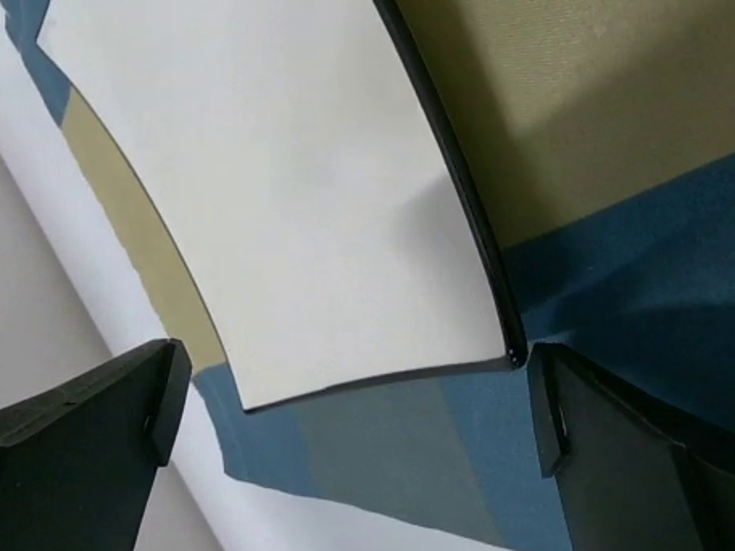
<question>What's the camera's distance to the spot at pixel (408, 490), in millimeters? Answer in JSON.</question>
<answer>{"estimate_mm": 246}</answer>
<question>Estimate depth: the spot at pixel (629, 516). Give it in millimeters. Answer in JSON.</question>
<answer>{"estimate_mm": 95}</answer>
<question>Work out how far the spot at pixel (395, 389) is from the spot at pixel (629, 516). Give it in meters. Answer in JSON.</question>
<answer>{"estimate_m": 0.13}</answer>
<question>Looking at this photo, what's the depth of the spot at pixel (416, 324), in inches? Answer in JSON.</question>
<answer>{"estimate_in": 7}</answer>
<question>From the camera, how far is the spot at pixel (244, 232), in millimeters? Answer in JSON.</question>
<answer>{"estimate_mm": 258}</answer>
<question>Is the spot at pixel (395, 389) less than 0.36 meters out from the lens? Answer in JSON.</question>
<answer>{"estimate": true}</answer>
